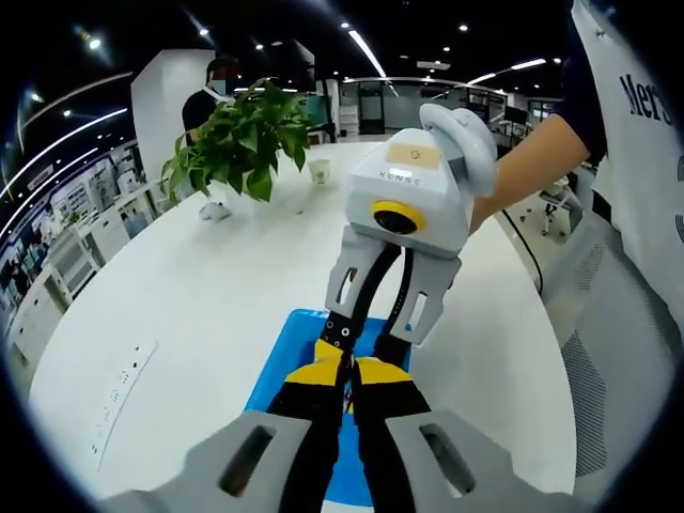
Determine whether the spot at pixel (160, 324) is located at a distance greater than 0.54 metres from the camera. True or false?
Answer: False
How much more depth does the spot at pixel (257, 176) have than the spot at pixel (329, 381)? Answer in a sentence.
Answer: The spot at pixel (257, 176) is more remote from the camera than the spot at pixel (329, 381) by 0.338 metres.
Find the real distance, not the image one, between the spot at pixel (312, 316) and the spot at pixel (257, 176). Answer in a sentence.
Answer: Measured point to point, the spot at pixel (312, 316) and the spot at pixel (257, 176) are 0.344 metres apart.
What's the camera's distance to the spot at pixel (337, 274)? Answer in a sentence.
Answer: From where the picture was taken, the spot at pixel (337, 274) is about 0.161 metres away.
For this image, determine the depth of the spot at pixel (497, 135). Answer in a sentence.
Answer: From the lens, the spot at pixel (497, 135) is about 3.747 metres away.
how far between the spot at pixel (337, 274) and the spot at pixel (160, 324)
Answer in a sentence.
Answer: The distance separating the spot at pixel (337, 274) and the spot at pixel (160, 324) is roughly 0.339 metres.
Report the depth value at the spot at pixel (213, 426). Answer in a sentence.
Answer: In this image, the depth of the spot at pixel (213, 426) is roughly 0.158 metres.
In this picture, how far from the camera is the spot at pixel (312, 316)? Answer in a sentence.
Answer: Seen from the camera, the spot at pixel (312, 316) lies at a depth of 0.224 metres.
